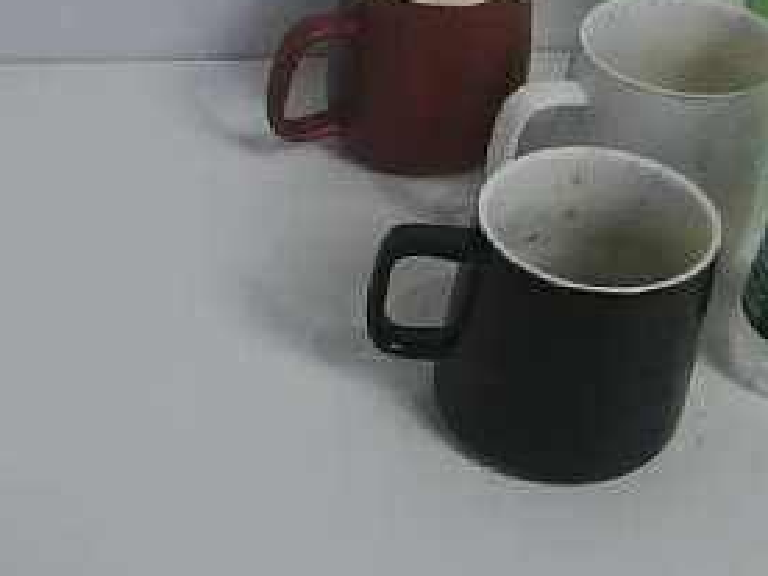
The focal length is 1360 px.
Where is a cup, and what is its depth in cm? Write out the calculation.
Pixel: (435, 18)
Endpoints: (326, 14), (523, 76)
Span in pixels = sqrt((523 - 326)^2 + (76 - 14)^2) = 207 px
True span ≈ 9.0 cm
Distance from the camera = focal length * true span / span in pixels = 1360 * 9.0 / 207 = 59.1 cm
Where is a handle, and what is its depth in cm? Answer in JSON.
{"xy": [329, 26], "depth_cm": 58.2}
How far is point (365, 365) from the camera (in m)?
0.528
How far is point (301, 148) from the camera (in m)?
0.635
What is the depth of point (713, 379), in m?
0.522
